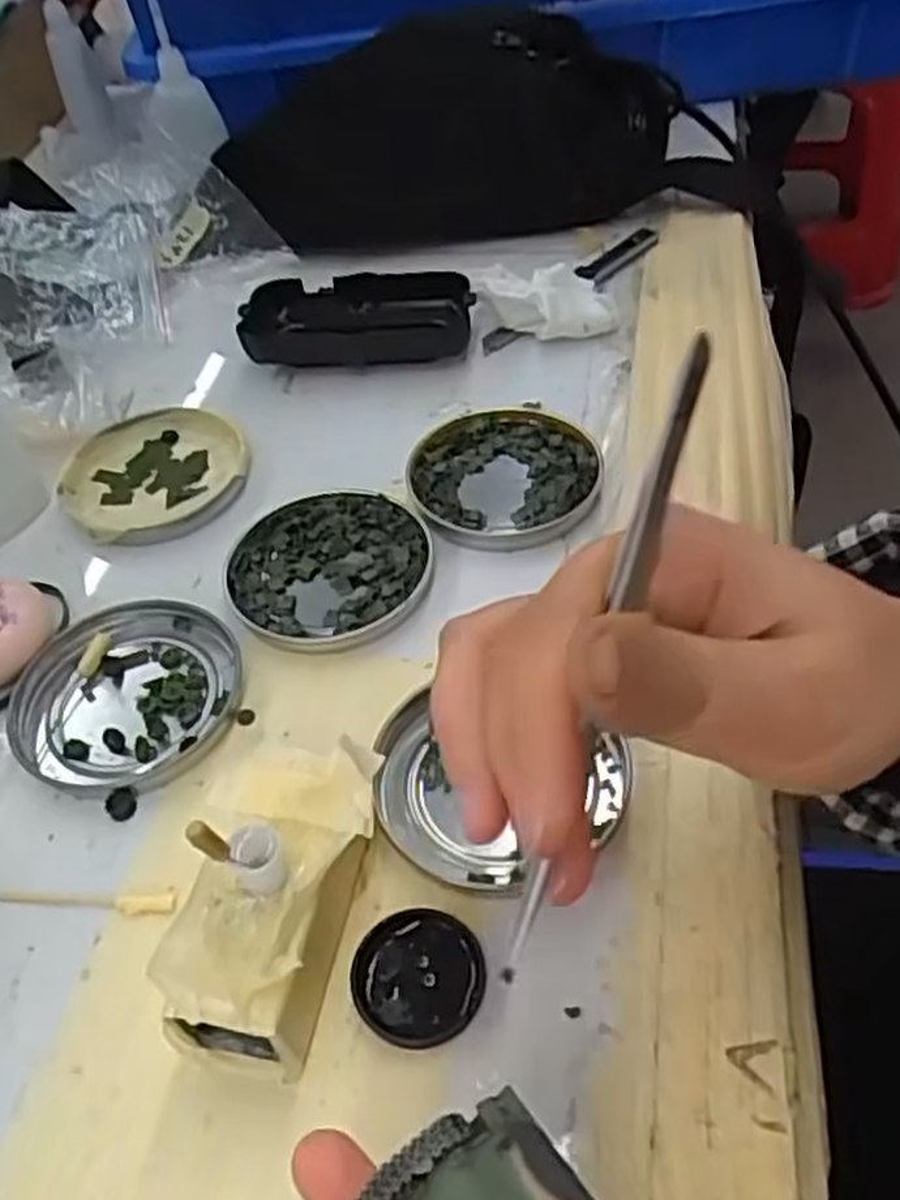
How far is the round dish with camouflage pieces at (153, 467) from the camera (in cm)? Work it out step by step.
Endpoints: (66, 513), (247, 440)
Physical size: about 8.6 cm
Size in the image = sqrt((247 - 66)^2 + (513 - 440)^2) = 195 px
Focal length: about 950 px
Depth = focal length * physical size / size in the image = 950 * 8.6 / 195 = 41.9 cm
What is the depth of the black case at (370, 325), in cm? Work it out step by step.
Endpoints: (237, 322), (470, 318)
Physical size: about 11.4 cm
Size in the image = sqrt((470 - 237)^2 + (322 - 318)^2) = 233 px
Depth = focal length * physical size / size in the image = 950 * 11.4 / 233 = 46.5 cm
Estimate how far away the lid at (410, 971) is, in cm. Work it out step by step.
Endpoints: (418, 908), (418, 1050)
Physical size: about 3.9 cm
Size in the image = 1050 - 908 = 142 px
Depth = focal length * physical size / size in the image = 950 * 3.9 / 142 = 26.1 cm
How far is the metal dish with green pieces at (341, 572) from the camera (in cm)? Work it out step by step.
Endpoints: (223, 573), (433, 573)
Physical size: about 8.1 cm
Size in the image = 433 - 223 = 210 px
Depth = focal length * physical size / size in the image = 950 * 8.1 / 210 = 36.6 cm
